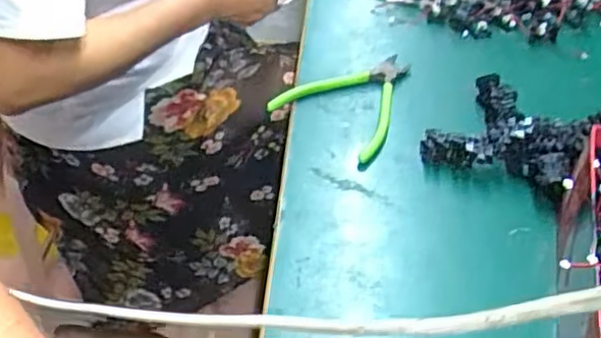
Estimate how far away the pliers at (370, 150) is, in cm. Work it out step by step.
Opposite edges: (271, 99), (372, 161)
True size across the view ~ 11.1 cm
Apparent size = sqrt((372 - 271)**2 + (161 - 99)**2) = 119 px
Focal length ~ 630 px
Depth = focal length * true size / apparent size = 630 * 11.1 / 119 = 58.8 cm
